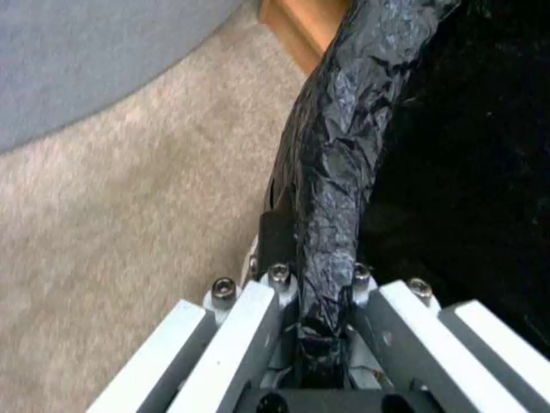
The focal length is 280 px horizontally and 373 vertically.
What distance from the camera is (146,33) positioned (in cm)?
36.9

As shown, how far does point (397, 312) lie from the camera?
3.12 inches

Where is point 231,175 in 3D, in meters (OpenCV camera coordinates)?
(-0.071, -0.037, 0.459)

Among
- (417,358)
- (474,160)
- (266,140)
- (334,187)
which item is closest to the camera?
(417,358)

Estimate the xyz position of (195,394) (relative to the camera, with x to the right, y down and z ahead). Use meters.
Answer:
(-0.017, 0.031, 0.060)

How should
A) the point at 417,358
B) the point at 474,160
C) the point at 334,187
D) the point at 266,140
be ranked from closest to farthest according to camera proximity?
1. the point at 417,358
2. the point at 334,187
3. the point at 474,160
4. the point at 266,140

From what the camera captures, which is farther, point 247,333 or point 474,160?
point 474,160

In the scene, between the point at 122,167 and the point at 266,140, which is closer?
the point at 122,167

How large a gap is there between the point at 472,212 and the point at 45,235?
42.3cm

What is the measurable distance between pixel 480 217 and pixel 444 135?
58 millimetres

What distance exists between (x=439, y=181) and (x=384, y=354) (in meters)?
0.156

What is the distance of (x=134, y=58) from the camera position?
1.244 feet

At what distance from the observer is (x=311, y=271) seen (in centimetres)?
9.1

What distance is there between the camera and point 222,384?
62mm

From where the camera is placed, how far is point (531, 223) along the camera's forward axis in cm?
19.0

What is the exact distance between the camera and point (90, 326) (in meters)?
0.307

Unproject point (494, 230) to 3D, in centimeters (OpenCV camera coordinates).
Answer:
(16.0, 1.4, 20.3)

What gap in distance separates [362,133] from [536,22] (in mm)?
119

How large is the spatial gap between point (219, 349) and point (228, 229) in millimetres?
360

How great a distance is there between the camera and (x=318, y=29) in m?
0.601

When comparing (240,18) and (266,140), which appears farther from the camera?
(240,18)

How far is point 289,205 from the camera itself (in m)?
0.121
